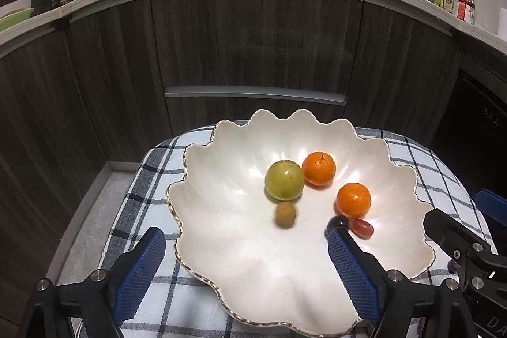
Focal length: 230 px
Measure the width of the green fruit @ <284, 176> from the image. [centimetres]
4.6

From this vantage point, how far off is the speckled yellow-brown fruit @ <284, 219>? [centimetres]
24.1

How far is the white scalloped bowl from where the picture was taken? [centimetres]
20.3

